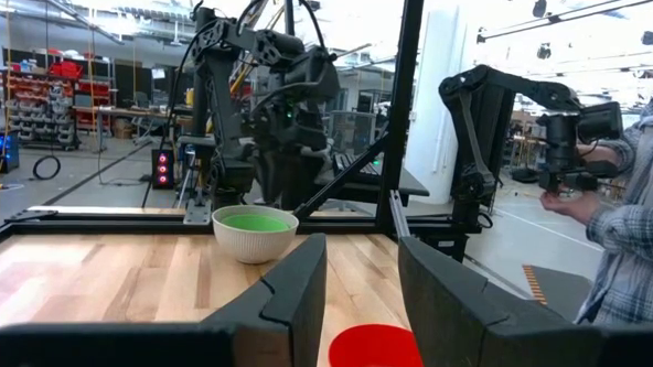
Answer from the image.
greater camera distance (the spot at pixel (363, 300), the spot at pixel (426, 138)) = spot at pixel (426, 138)
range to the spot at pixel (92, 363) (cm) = 3.6
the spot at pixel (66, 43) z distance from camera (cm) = 404.8
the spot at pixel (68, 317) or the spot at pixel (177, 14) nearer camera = spot at pixel (68, 317)
